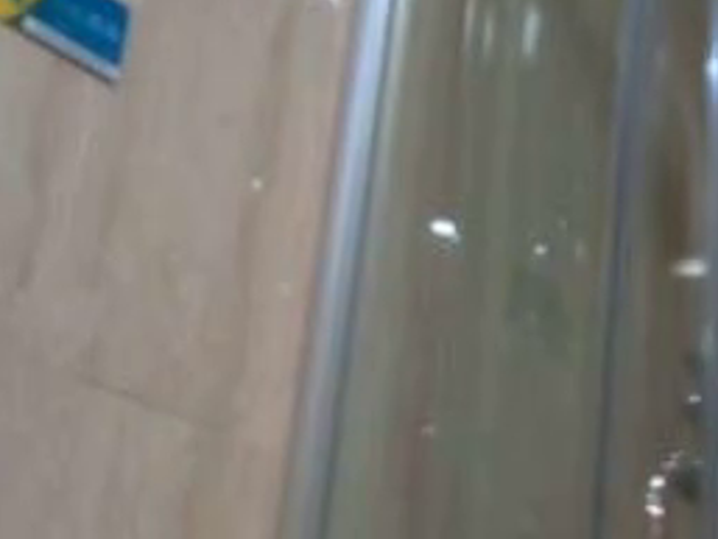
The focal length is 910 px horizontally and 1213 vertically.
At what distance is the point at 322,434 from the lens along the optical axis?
928mm

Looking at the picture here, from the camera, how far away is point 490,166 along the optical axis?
1013mm

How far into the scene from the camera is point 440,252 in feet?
3.256

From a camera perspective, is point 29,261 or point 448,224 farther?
point 448,224

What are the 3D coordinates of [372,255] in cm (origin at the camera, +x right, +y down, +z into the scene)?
(1.9, -1.0, 98.4)

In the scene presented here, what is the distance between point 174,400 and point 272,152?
22.2 centimetres

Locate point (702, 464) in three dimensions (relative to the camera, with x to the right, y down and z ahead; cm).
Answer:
(23.8, 10.2, 59.9)

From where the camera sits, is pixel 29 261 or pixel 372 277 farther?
pixel 372 277

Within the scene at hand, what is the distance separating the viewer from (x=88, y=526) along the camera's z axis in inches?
32.75

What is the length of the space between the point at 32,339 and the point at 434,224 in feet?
1.291

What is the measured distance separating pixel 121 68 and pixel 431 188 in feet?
1.027

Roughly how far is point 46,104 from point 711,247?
0.574 metres

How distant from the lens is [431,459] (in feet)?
2.971

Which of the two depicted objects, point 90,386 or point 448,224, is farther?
point 448,224

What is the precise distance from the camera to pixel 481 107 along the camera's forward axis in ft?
3.434

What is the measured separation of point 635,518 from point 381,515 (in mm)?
344

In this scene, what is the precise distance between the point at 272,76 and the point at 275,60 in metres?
0.015

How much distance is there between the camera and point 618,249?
682 mm

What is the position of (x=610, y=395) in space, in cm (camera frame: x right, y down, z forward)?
(18.5, 6.9, 65.1)

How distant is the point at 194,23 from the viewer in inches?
37.78

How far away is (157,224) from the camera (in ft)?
2.977
